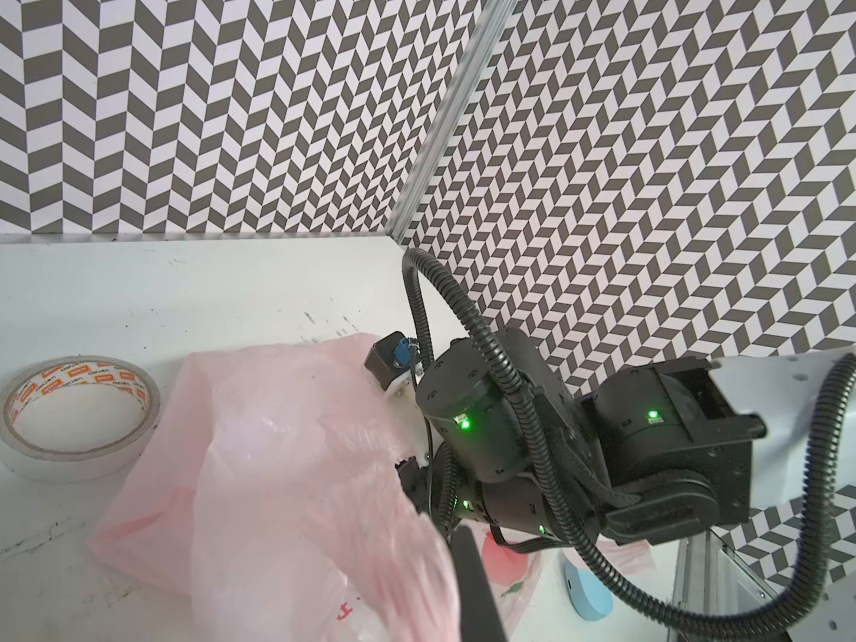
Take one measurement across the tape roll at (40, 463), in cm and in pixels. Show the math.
Real size ≈ 9.0 cm
Opposite edges: (76, 356), (76, 481)
Apparent size = 481 - 356 = 125 px
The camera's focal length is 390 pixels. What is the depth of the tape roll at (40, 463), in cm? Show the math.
Depth = focal length · real size / apparent size = 390 · 9.0 / 125 = 28.1 cm
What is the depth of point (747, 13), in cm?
49.5
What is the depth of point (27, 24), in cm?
31.6
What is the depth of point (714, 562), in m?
0.575
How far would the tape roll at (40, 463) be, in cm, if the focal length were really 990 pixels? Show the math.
Depth = focal length · real size / apparent size = 990 · 9.0 / 125 = 71.3 cm
